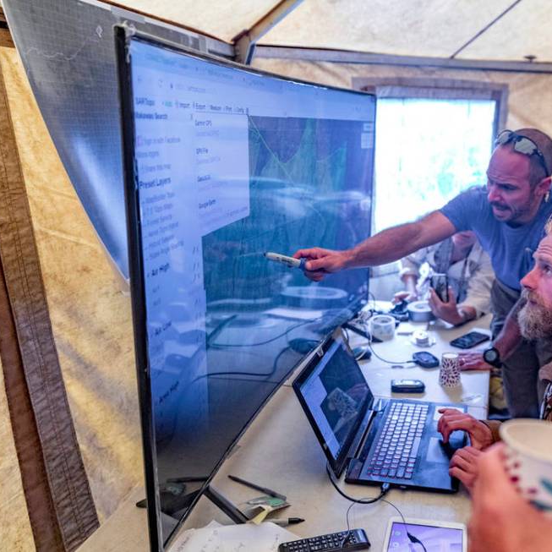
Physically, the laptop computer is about 0.47m in length.
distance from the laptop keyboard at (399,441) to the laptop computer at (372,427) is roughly 0.11m
